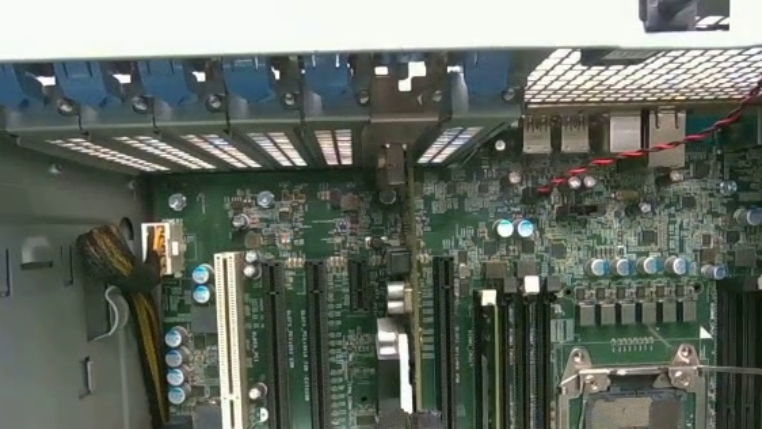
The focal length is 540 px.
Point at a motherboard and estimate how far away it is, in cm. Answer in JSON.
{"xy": [477, 297], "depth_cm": 25.0}
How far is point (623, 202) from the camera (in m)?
0.263
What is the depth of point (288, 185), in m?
0.256
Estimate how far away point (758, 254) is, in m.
0.267
